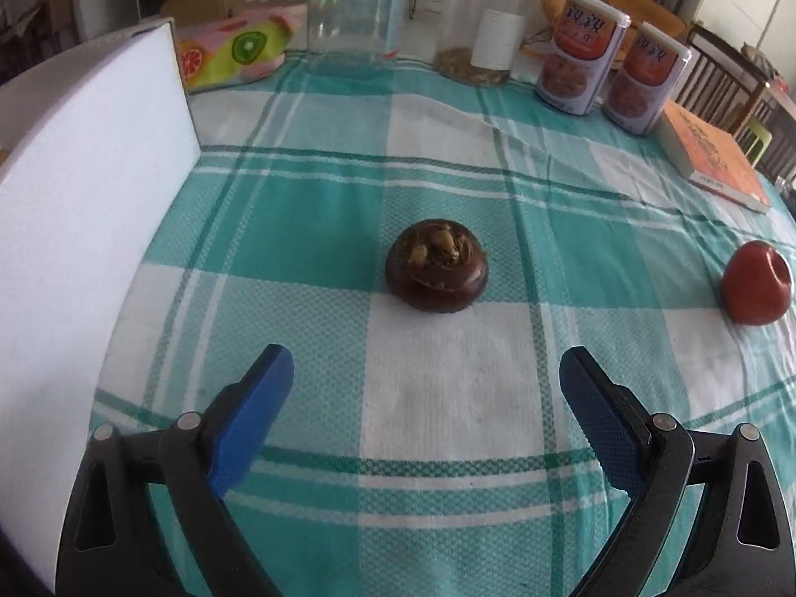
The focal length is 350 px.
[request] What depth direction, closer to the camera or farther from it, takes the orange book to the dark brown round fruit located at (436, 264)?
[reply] Closer
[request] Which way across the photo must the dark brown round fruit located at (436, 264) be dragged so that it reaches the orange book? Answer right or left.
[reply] Right
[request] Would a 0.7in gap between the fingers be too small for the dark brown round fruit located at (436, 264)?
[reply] Yep
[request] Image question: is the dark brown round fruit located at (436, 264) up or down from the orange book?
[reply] Down
